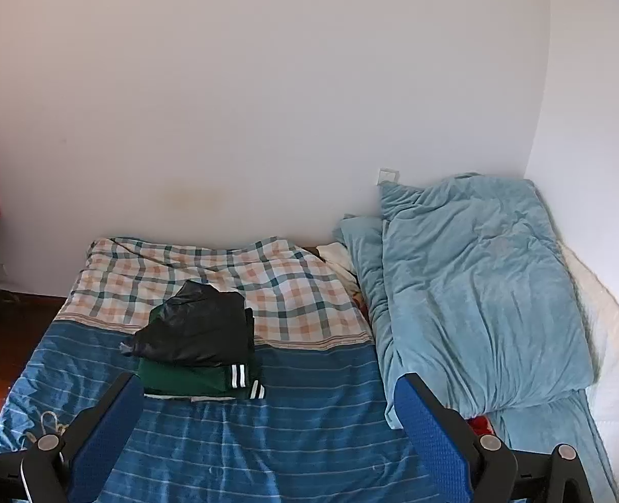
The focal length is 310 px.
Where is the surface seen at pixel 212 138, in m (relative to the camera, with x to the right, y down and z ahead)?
(-0.438, -0.537, 1.352)

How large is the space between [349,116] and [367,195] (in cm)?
44.7

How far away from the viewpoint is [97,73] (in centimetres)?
102.1

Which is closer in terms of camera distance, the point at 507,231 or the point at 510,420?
the point at 510,420

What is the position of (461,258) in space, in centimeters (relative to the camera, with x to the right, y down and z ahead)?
(73.8, 1.8, 139.7)

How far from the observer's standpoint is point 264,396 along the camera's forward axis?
0.95 m

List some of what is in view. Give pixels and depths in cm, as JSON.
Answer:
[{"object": "light blue duvet", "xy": [474, 292], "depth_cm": 123.6}]

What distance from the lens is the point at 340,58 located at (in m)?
1.22

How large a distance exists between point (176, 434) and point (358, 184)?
140.3 centimetres

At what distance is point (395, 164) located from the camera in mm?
1584

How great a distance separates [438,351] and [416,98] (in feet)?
3.83

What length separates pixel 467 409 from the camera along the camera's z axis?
0.93m

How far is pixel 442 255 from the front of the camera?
144.2 centimetres

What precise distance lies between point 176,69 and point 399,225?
1302 millimetres

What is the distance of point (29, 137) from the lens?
1.07 meters

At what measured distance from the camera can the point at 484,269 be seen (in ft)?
4.32

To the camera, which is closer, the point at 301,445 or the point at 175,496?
the point at 175,496

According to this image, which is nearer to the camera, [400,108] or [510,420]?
[510,420]
